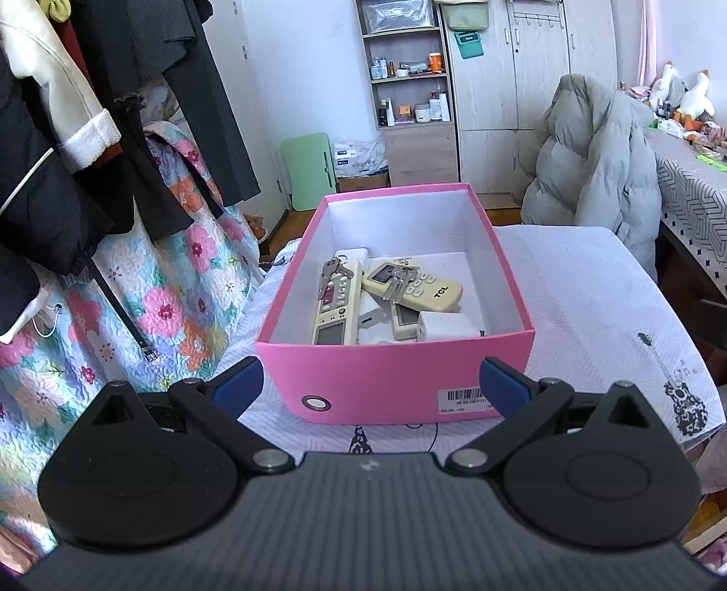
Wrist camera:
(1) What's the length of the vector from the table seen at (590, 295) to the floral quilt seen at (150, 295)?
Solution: 969 millimetres
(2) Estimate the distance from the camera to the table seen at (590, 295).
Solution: 370 millimetres
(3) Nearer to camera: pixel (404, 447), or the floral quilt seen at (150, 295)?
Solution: pixel (404, 447)
